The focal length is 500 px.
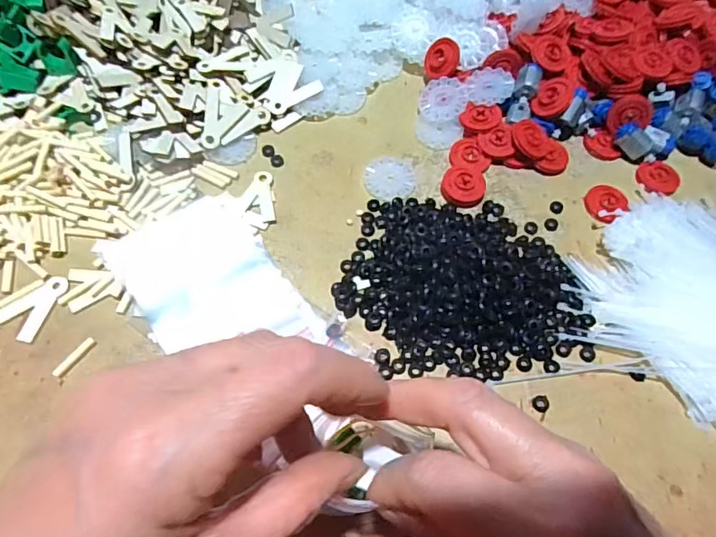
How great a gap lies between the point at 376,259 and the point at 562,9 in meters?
0.30

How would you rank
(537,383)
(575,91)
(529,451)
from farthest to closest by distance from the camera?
(575,91) → (537,383) → (529,451)

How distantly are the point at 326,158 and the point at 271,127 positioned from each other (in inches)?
2.10

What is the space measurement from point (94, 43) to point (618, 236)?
1.381 feet

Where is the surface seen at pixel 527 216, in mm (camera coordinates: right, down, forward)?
(128, -39, 375)

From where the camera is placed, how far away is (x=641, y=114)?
0.39 m

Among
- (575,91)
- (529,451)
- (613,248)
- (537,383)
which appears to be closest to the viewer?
(529,451)

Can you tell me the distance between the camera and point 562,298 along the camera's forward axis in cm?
34.1

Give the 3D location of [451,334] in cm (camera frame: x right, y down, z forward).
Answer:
(6.0, 4.2, 32.1)

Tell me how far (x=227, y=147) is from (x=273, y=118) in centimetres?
4.6

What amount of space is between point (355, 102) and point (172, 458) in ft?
1.16

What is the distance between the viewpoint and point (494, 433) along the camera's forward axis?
0.17 meters

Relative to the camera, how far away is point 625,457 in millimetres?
297

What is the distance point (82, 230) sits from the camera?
0.35 m

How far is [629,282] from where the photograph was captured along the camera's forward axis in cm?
34.1

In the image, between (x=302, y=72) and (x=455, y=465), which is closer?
(x=455, y=465)

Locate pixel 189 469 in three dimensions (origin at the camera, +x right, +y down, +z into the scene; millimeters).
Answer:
(-41, 48, 120)

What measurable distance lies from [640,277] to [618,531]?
236 millimetres

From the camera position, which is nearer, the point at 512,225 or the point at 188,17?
the point at 512,225

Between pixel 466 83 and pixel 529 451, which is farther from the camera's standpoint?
pixel 466 83

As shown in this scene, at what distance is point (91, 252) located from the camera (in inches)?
13.44

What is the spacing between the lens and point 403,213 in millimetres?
363

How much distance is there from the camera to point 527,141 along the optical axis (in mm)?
386
